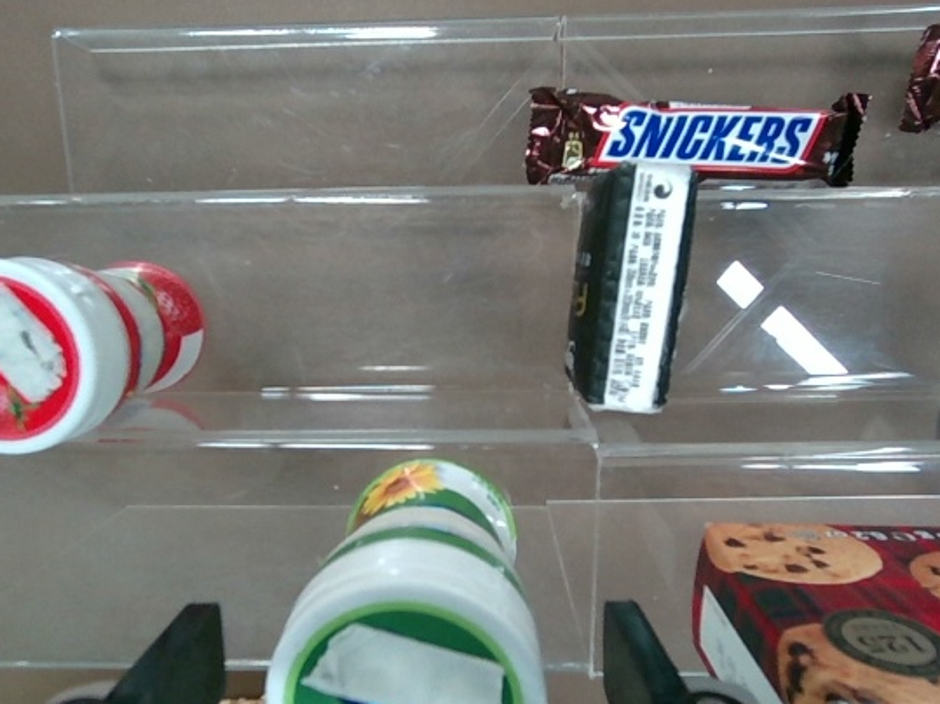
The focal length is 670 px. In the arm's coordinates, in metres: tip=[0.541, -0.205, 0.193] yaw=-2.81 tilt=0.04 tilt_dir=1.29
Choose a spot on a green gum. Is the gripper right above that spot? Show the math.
Green gum: at (407, 659)
Going straight down, the gripper lands at: (415, 611)
Error right in the picture: about 0.001 m
Error up in the picture: about 0.006 m (as if seen from straight overhead; perspective puts the point's pixel below the landing spot)
Picture right, in the arm's axes = (cos(yaw), sin(yaw)) = (cos(-2.81), sin(-2.81)) = (-0.946, -0.326)
Picture up, in the arm's axes = (-sin(yaw), cos(yaw)) = (0.326, -0.946)
Move = error right * picture right + error up * picture up = 0.001 * (-0.946, -0.326) + 0.006 * (0.326, -0.946) = (0.001, -0.006) m
New position = tip + move = (0.541, -0.205) + (0.001, -0.006) = (0.542, -0.211) m
Length of the move = sqrt(0.001^2 + (-0.006)^2) = 0.006 m
Lined up (within 0.02 m)? 0.006 < 0.02, so yes
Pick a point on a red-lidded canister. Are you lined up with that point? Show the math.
Red-lidded canister: at (40, 349)
Going straight down, the gripper lands at: (415, 611)
Error right in the picture: about -0.103 m
Error up in the picture: about 0.060 m
Picture right, in the arm's axes = (cos(yaw), sin(yaw)) = (cos(-2.81), sin(-2.81)) = (-0.946, -0.326)
Picture up, in the arm's axes = (-sin(yaw), cos(yaw)) = (0.326, -0.946)
Move = error right * picture right + error up * picture up = -0.103 * (-0.946, -0.326) + 0.060 * (0.326, -0.946) = (0.117, -0.023) m
New position = tip + move = (0.541, -0.205) + (0.117, -0.023) = (0.658, -0.228) m
Length of the move = sqrt(0.117^2 + (-0.023)^2) = 0.119 m
Lined up (within 0.02 m)? 0.119 >= 0.02, so no
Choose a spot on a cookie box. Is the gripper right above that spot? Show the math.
Cookie box: at (855, 621)
Going straight down, the gripper lands at: (415, 611)
Error right in the picture: about 0.100 m
Error up in the picture: about -0.003 m
Picture right, in the arm's axes = (cos(yaw), sin(yaw)) = (cos(-2.81), sin(-2.81)) = (-0.946, -0.326)
Picture up, in the arm's axes = (-sin(yaw), cos(yaw)) = (0.326, -0.946)
Move = error right * picture right + error up * picture up = 0.100 * (-0.946, -0.326) + (-0.003) * (0.326, -0.946) = (-0.096, -0.030) m
New position = tip + move = (0.541, -0.205) + (-0.096, -0.030) = (0.445, -0.235) m
Length of the move = sqrt((-0.096)^2 + (-0.030)^2) = 0.101 m
Lined up (within 0.02 m)? 0.101 >= 0.02, so no
